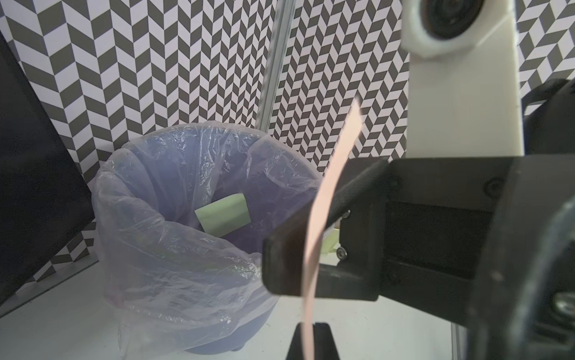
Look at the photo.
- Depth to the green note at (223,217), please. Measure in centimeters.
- About 36.7 cm.
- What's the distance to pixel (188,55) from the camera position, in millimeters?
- I'd estimate 474 mm.
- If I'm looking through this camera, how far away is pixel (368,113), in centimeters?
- Close to 62.1 cm.
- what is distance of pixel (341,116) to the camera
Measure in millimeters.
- Looks like 657 mm.
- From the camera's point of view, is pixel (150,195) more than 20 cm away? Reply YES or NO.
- YES
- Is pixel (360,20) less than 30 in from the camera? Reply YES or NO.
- YES
